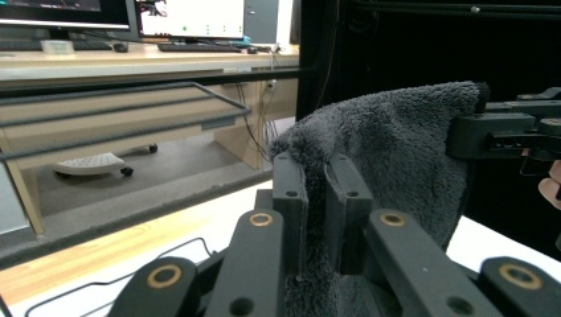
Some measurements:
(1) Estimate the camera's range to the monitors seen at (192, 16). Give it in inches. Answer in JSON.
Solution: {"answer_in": 62.3}
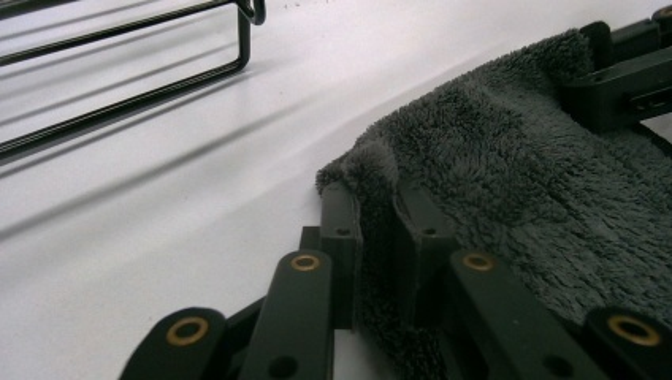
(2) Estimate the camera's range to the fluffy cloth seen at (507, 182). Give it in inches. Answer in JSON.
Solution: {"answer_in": 3.8}
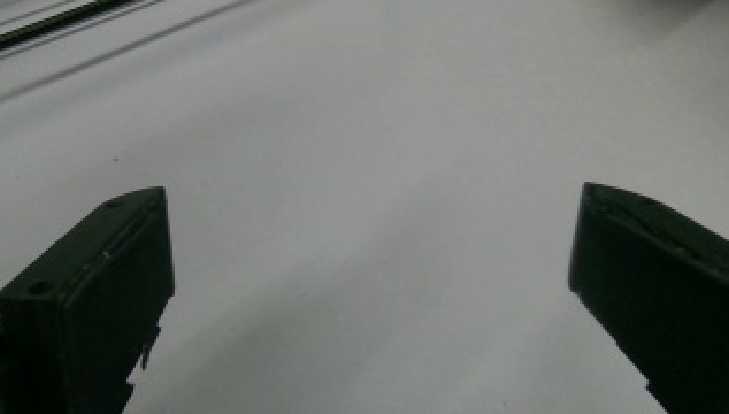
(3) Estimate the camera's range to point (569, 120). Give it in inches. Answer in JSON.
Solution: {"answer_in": 7.4}
